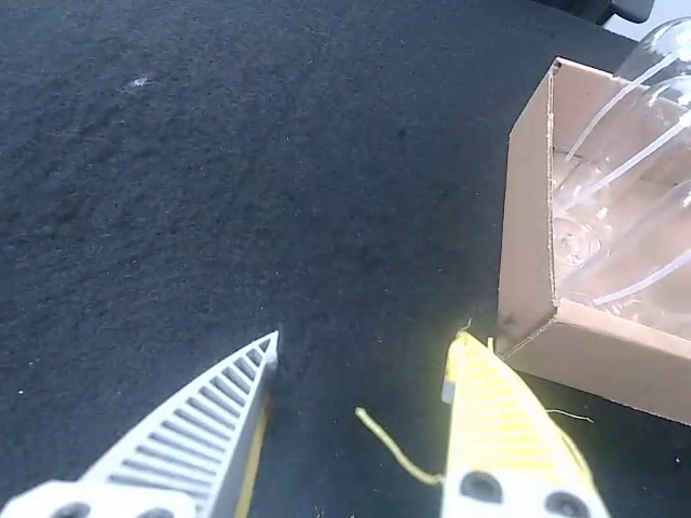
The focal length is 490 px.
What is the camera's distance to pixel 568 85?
25.1 cm

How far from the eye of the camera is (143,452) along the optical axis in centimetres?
8.5

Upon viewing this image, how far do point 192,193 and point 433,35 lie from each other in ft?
0.651

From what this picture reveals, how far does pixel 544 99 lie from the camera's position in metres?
0.237

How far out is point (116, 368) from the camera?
0.597ft

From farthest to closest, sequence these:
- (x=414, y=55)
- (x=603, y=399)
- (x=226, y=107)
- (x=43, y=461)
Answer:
1. (x=414, y=55)
2. (x=226, y=107)
3. (x=603, y=399)
4. (x=43, y=461)

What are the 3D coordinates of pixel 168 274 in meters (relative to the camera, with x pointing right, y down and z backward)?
(-0.068, 0.009, -0.204)

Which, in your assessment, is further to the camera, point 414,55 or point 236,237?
point 414,55

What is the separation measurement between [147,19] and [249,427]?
0.264 m

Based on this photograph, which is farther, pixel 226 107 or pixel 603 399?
pixel 226 107

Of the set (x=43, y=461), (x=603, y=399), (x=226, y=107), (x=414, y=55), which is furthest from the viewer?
(x=414, y=55)

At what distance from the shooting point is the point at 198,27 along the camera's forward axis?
28.5cm

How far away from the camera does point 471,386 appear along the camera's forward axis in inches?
4.29

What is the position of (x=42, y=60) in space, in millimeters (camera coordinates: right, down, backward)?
(-149, -99, -252)

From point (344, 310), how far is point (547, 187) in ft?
0.324

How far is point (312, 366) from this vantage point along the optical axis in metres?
0.196

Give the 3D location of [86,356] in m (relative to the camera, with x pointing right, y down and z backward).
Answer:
(-0.091, 0.039, -0.182)

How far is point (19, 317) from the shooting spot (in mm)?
185

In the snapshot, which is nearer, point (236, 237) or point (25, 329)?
point (25, 329)

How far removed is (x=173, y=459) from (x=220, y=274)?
0.129 m

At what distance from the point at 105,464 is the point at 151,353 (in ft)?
0.370

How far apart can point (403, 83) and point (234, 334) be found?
0.603 ft

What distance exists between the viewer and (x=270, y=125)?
0.257 meters
